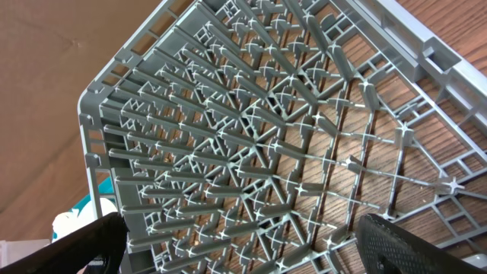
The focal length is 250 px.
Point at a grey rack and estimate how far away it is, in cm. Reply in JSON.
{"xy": [192, 109], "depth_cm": 42.9}
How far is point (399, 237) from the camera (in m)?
0.072
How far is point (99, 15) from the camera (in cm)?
44.2
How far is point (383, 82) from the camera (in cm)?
29.3
